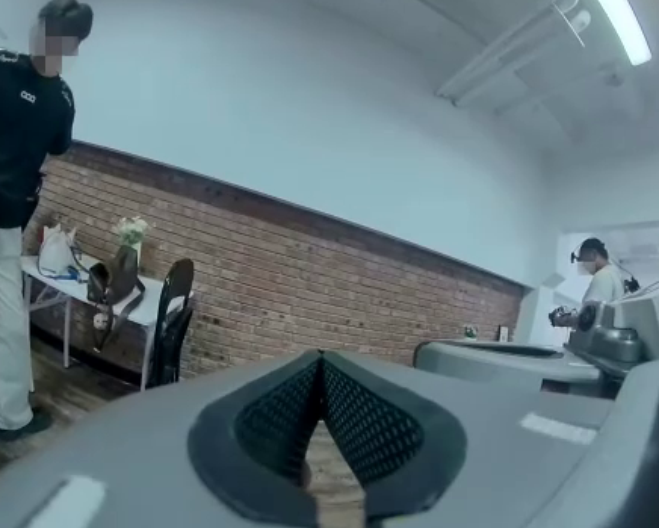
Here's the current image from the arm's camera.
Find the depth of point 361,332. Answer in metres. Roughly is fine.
1.59 m
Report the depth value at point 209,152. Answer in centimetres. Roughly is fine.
109 cm
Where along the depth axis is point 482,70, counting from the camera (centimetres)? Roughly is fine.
121 cm
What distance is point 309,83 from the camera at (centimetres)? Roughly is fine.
121 cm
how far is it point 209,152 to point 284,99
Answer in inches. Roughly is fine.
23 in
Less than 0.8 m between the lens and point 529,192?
no
